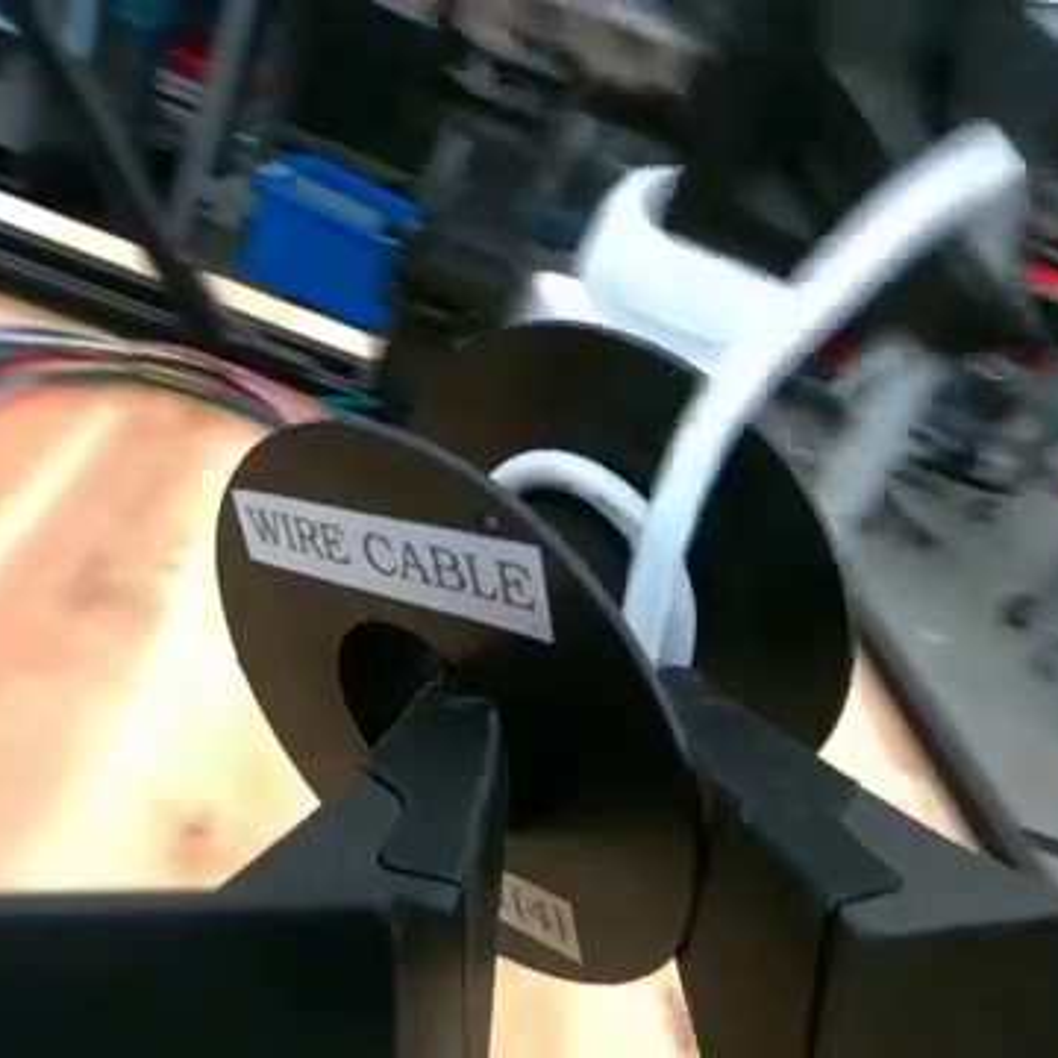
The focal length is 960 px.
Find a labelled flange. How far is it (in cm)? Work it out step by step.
Location: (404, 583)
Opposite edges: (229, 484), (691, 880)
Apparent size = √((691 - 229)² + (880 - 484)²) = 608 px
Physical size ≈ 6.5 cm
Distance from the camera = focal length × physical size / apparent size = 960 × 6.5 / 608 = 10.3 cm
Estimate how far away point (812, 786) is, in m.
0.074
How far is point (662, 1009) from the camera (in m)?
0.349
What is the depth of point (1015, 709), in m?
2.711
